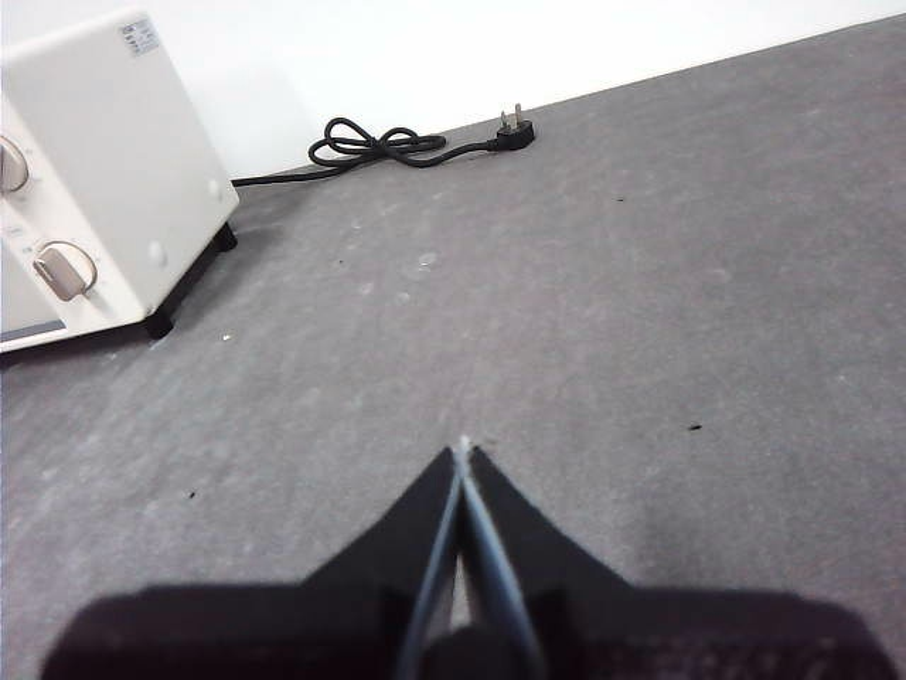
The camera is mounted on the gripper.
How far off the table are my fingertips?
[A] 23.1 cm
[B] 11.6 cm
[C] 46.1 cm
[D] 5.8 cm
[B]

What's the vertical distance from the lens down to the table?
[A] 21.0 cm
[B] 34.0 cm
[A]

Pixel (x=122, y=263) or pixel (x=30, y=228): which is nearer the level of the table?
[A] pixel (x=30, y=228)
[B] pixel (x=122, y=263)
[B]

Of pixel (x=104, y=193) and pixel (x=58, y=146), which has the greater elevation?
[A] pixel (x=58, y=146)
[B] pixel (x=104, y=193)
[A]

